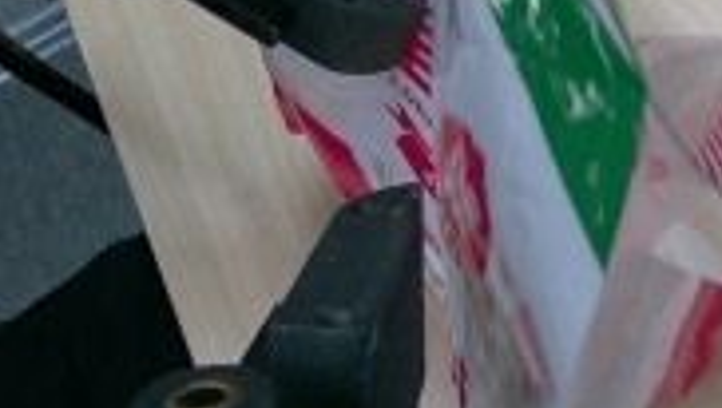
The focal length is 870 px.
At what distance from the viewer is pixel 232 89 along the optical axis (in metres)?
0.33

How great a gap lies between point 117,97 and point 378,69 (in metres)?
0.23

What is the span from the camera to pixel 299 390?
0.241 feet

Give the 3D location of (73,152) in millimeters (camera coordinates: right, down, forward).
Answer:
(-356, -66, 1176)

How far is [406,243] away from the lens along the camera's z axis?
9.0 cm

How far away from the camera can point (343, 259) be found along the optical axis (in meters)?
0.09

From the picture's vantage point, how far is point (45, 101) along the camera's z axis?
123.6 cm

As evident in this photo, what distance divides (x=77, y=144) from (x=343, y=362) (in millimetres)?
1167

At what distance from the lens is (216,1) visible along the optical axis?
140mm

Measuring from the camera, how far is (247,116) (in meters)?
0.32

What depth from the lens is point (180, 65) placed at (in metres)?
0.34

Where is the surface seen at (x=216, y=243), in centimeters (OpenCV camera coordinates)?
(-4.7, 1.3, 30.4)

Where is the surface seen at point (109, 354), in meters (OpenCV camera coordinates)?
(-0.104, 0.064, 0.393)

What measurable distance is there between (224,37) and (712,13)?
180 millimetres

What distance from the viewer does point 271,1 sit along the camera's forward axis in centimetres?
13.6
